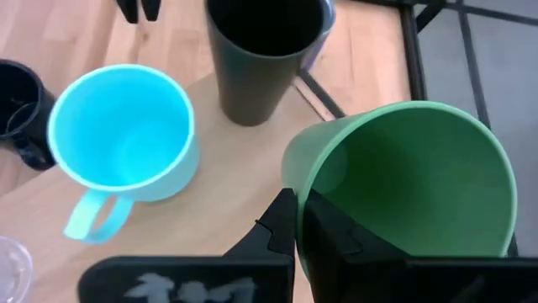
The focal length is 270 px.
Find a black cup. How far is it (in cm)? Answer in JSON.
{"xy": [27, 100], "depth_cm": 36.6}
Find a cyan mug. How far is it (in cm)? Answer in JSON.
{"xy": [122, 137], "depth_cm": 24.1}
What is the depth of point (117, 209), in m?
0.211
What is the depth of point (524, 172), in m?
1.561
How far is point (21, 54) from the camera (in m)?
0.407
